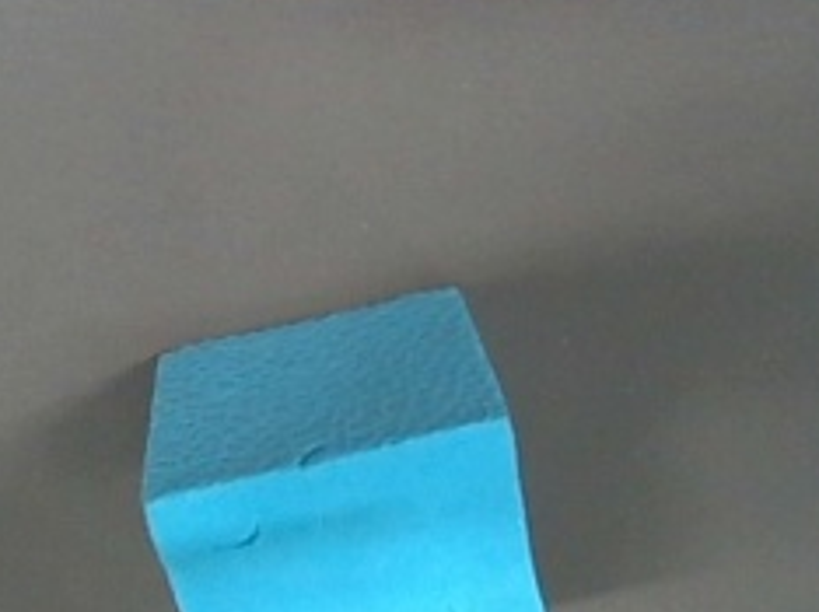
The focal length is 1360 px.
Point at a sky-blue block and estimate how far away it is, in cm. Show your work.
Position in the image: (334, 487)
Endpoints: (177, 596), (524, 512)
Apparent span = √((524 - 177)² + (596 - 512)²) = 357 px
Actual span ≈ 5.6 cm
Distance = focal length · actual span / apparent span = 1360 · 5.6 / 357 = 21.3 cm
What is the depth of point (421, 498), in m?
0.210
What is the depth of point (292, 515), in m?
0.209
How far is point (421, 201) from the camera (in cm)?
25.9
